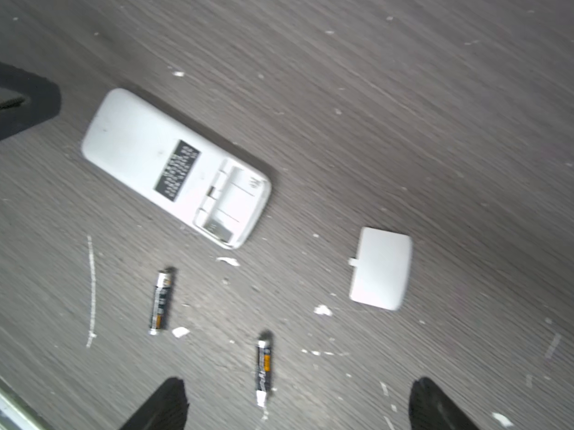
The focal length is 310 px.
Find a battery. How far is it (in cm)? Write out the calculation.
Pixel: (164, 288)
Edges: (157, 333), (166, 269)
Size in the image = √((166 - 157)² + (333 - 269)²) = 65 px
Actual size ≈ 4.4 cm
Distance from the camera = focal length · actual size / size in the image = 310 · 4.4 / 65 = 21.0 cm
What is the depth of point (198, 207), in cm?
21.0
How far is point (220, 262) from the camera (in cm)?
22.7
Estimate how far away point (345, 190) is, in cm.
21.9
